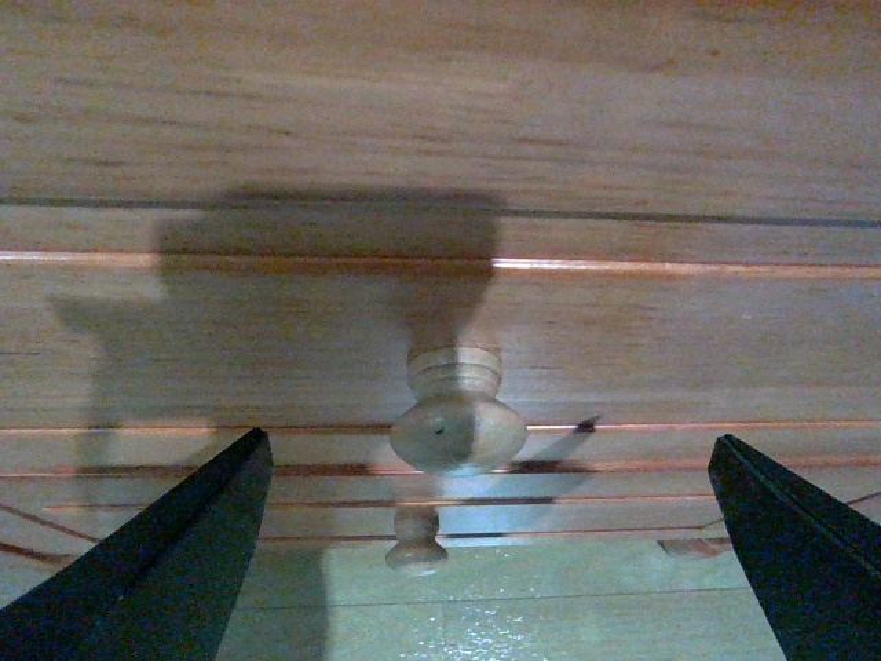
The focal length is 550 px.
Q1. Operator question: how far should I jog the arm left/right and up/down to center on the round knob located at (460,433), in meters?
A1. 0.005 to the left, 0.009 up

